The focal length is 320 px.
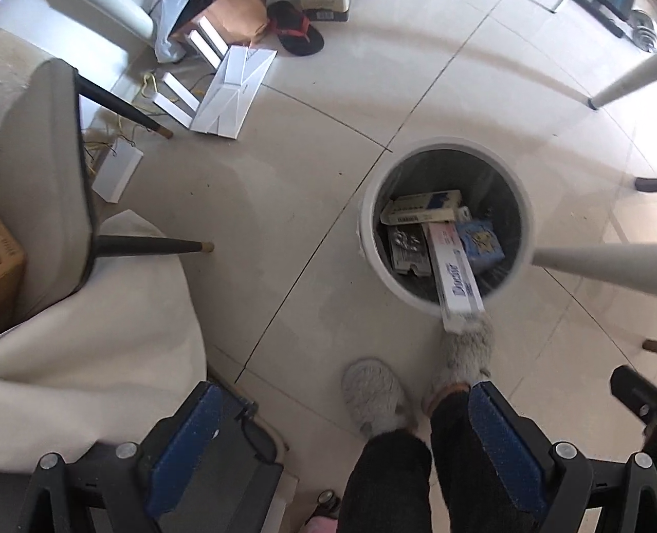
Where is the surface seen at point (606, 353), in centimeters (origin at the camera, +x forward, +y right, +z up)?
(61.7, 79.7, -22.8)

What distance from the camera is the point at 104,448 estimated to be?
260 mm

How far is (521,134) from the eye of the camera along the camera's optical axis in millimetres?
619

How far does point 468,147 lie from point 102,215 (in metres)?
0.898

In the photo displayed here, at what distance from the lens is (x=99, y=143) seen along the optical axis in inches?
26.61

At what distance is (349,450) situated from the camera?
26.72 inches

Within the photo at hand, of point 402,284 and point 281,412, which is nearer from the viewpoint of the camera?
point 402,284

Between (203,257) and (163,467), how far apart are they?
68.3 centimetres

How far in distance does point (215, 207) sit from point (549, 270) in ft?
2.653

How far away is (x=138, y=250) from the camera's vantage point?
16.44 inches

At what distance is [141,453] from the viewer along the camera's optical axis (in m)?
0.063

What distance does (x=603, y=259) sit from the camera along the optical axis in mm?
339

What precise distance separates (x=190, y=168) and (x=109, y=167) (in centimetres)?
26.6

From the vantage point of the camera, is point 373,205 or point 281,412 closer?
point 373,205

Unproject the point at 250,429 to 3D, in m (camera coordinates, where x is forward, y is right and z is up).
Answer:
(0.634, -0.183, -0.367)

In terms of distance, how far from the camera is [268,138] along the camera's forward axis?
674mm

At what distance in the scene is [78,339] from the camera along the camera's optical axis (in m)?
0.318

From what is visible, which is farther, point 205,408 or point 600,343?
point 600,343

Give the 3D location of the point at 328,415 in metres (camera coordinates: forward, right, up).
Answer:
(0.681, -0.002, -0.347)

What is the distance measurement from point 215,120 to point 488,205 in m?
0.613

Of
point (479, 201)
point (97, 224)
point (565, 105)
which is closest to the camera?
point (97, 224)

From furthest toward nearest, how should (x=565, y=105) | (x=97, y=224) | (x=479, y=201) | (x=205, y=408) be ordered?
(x=565, y=105) → (x=479, y=201) → (x=97, y=224) → (x=205, y=408)

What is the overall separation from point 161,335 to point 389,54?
0.795 m
